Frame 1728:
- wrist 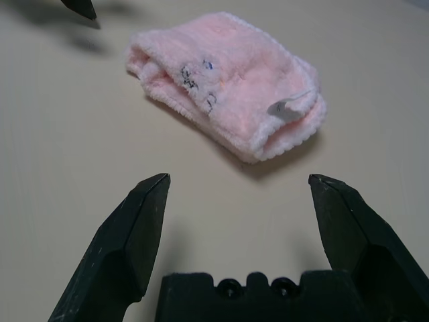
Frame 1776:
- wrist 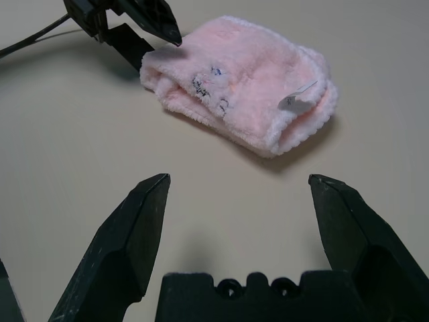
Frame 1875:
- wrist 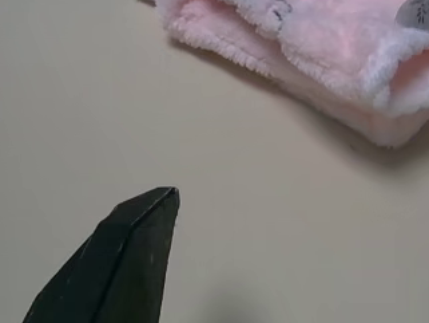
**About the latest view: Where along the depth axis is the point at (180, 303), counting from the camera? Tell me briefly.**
6 inches from the camera.

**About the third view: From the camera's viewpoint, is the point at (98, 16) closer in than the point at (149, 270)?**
No.

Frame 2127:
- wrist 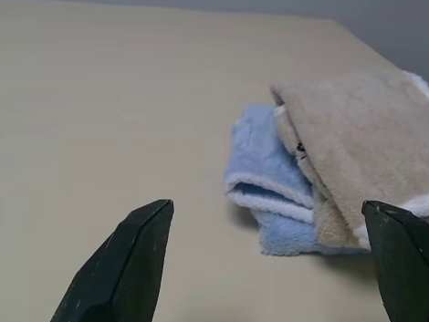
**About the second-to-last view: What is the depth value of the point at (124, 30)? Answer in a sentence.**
The depth is 9 inches.

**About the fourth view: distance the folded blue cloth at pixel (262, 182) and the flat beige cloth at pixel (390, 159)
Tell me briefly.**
3 inches or so.

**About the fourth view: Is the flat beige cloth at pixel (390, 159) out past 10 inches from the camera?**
No.

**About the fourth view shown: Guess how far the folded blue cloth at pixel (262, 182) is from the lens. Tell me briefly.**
Around 8 inches.

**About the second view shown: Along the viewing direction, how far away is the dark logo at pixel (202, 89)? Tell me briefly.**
Roughly 9 inches.

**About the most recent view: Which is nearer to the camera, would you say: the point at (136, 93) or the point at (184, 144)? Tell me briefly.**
Closer: the point at (184, 144)

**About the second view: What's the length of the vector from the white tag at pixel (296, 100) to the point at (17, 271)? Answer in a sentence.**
It's about 8 inches.

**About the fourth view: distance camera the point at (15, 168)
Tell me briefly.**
Roughly 11 inches.

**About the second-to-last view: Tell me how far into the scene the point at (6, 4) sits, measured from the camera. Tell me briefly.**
Somewhere near 10 inches.

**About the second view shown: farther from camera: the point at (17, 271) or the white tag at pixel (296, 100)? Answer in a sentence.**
The white tag at pixel (296, 100) is more distant.

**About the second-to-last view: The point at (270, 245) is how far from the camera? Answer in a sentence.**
The camera is 7 inches from the point at (270, 245).

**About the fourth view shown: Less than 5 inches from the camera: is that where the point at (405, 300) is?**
Yes.

